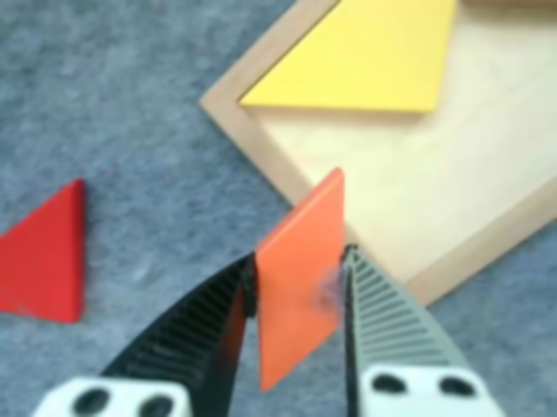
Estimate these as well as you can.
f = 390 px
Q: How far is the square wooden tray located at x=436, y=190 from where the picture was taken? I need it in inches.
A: 6.0
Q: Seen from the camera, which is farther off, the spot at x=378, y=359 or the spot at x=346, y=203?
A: spot at x=346, y=203
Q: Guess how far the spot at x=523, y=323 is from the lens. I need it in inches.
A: 6.7
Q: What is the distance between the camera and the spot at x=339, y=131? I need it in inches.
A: 5.8
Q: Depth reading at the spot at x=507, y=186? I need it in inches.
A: 5.9
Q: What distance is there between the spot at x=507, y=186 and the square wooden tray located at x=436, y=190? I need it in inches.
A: 1.0
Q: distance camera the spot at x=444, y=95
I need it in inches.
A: 5.5
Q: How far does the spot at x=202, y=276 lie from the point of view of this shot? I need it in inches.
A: 6.8
